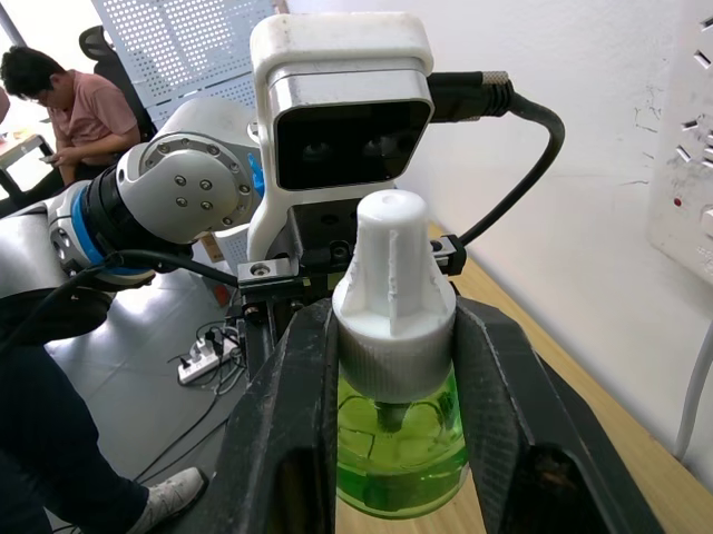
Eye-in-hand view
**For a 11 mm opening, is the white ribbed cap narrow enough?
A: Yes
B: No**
B

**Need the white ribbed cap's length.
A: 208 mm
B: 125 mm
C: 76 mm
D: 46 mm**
D

